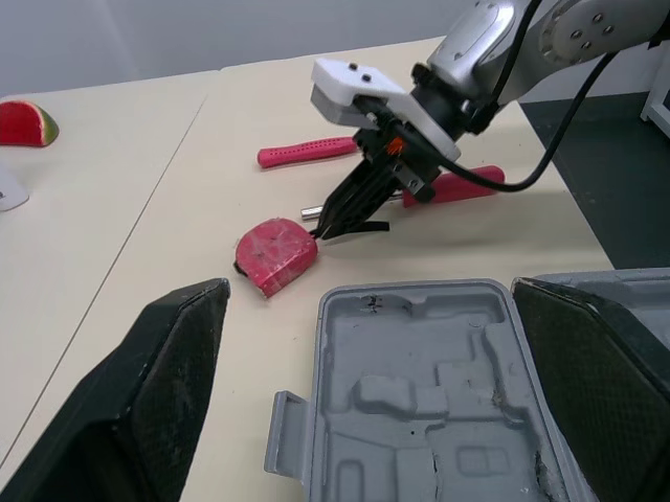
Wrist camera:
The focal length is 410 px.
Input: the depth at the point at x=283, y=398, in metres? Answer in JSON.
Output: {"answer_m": 0.21}
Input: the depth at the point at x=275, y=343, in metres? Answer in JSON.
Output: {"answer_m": 0.27}
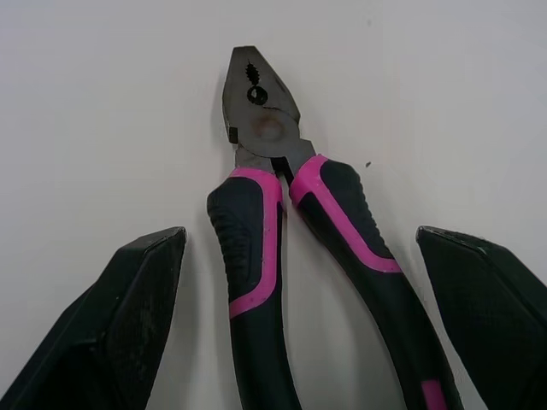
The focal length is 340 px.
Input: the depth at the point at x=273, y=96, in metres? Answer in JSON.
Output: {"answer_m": 0.12}
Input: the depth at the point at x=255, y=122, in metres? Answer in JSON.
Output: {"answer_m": 0.11}
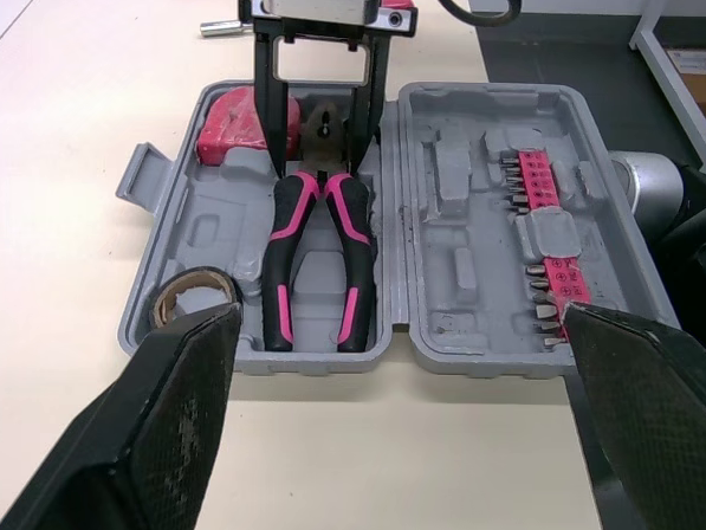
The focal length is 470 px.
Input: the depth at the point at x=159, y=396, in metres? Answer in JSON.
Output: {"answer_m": 0.06}
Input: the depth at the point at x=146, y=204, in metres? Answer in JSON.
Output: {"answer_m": 0.24}
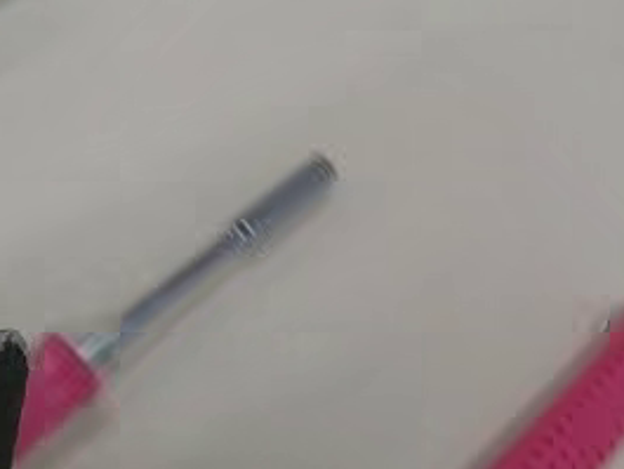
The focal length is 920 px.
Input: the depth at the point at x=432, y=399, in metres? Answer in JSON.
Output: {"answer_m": 0.24}
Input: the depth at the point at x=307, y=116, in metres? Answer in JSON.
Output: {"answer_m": 0.26}
